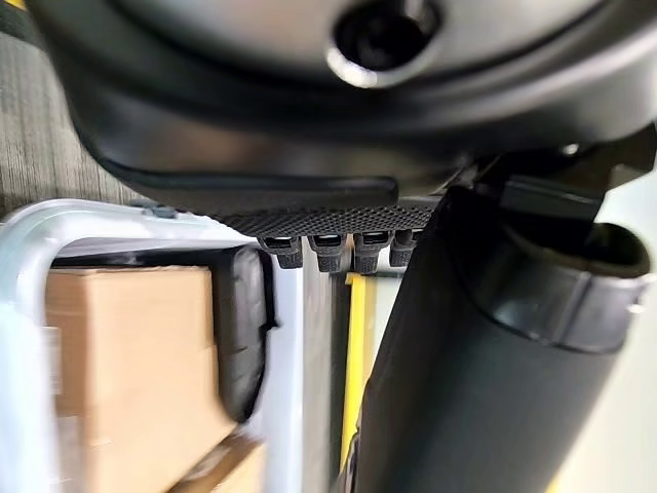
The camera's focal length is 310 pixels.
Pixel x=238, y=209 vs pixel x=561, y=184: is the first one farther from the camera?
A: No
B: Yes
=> B
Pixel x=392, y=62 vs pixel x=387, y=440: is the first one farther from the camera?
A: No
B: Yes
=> A
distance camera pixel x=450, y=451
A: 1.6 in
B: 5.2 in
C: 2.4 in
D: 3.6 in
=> C
